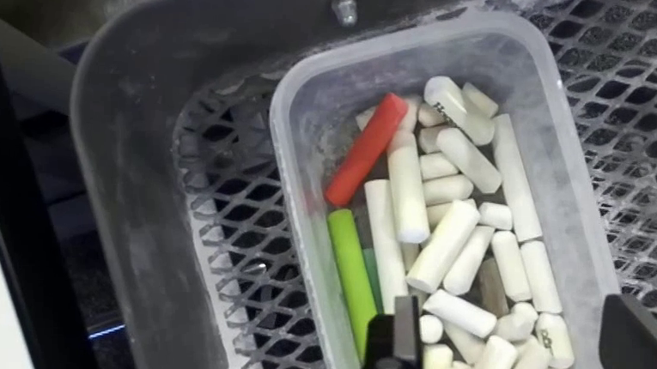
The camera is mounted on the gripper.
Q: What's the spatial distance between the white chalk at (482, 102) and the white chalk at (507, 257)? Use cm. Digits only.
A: 5.7
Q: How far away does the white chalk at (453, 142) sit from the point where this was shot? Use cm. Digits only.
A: 20.8
